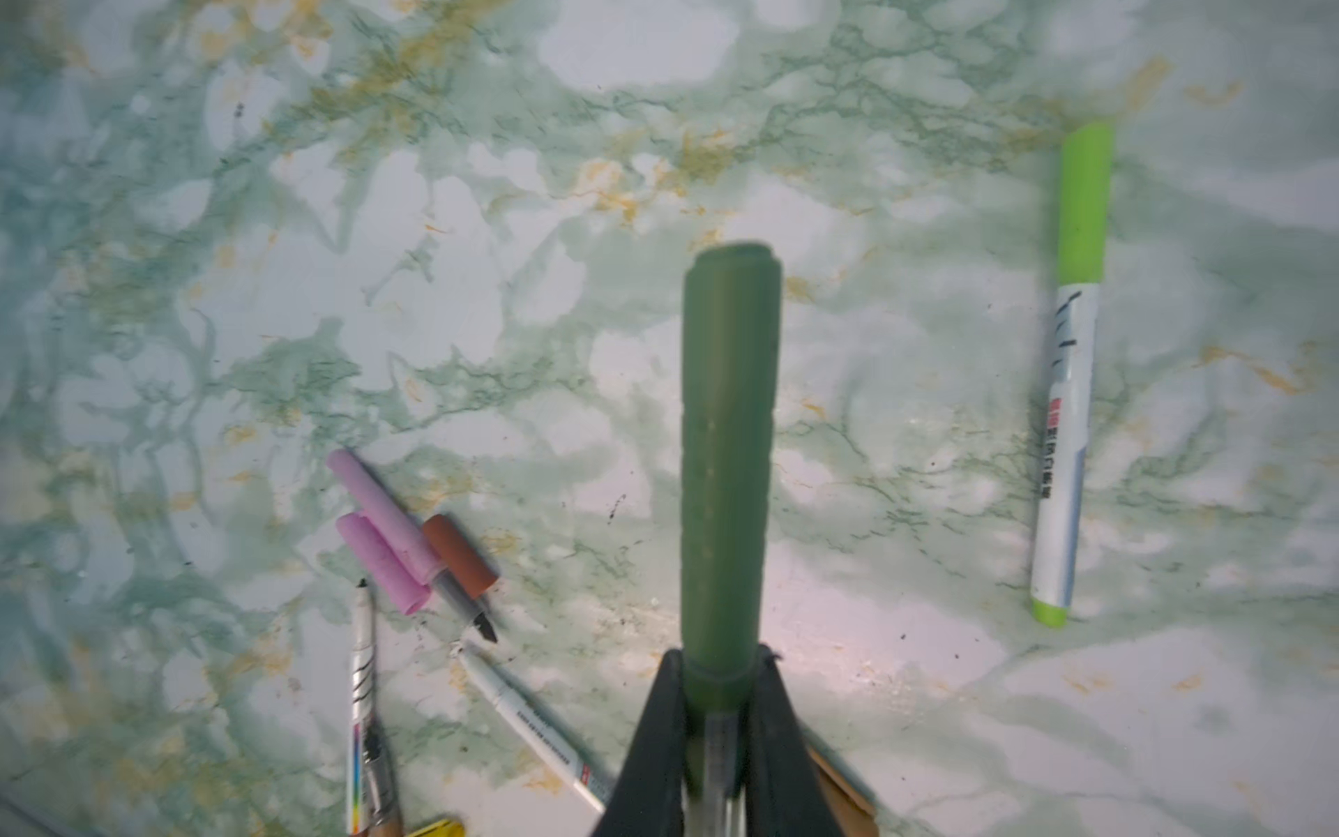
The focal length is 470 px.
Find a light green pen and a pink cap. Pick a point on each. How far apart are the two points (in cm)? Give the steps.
Light green pen: pixel (1085, 152), depth ≈ 13.5 cm
Pink cap: pixel (406, 594), depth ≈ 22.0 cm
Gap in the image plane ≈ 29.3 cm
Depth gap = 22.0 - 13.5 = 8.5 cm
Total distance = √(gap in the image plane² + depth gap²) = √(29.3² + 8.5²) = 30.5 cm
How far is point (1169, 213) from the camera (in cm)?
14.0
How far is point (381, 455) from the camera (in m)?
0.23
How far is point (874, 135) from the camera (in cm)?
16.1
